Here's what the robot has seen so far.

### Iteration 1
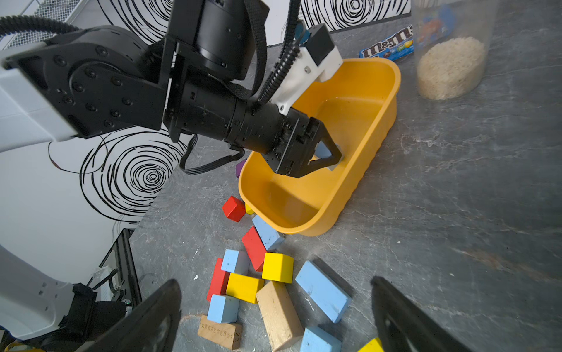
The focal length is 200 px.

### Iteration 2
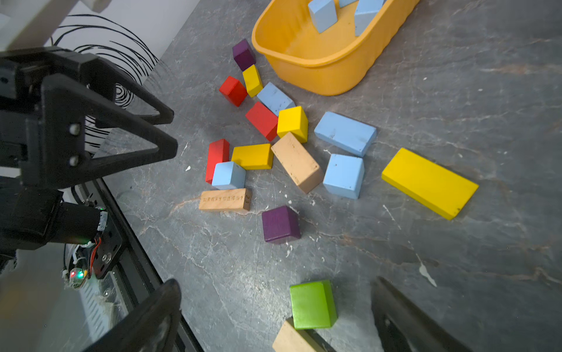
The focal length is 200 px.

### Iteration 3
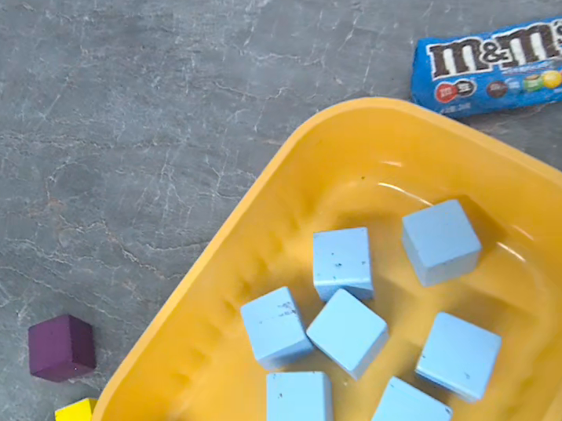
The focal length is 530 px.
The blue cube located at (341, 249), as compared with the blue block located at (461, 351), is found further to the left in the image.
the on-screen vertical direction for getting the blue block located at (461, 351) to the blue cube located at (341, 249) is up
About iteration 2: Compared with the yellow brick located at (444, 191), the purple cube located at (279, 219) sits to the left in the photo.
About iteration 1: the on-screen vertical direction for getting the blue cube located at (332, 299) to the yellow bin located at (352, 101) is up
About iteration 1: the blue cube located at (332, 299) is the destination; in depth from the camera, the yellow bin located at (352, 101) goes closer
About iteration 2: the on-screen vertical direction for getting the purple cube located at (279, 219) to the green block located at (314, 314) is down
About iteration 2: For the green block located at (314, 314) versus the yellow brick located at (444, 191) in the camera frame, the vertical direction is down.
